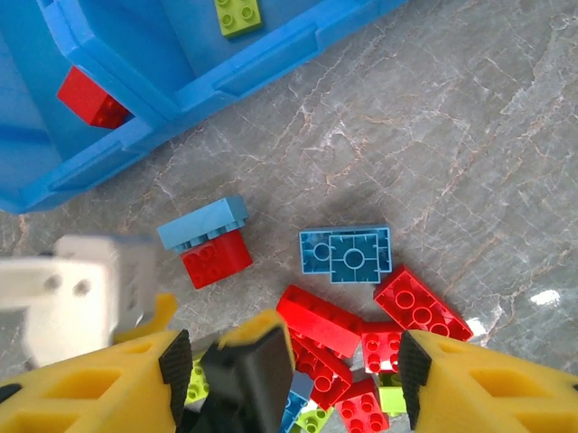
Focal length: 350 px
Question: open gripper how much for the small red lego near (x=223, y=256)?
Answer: 3.1 cm.

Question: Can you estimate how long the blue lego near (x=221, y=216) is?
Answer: 6.9 cm.

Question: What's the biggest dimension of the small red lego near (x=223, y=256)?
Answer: 5.1 cm.

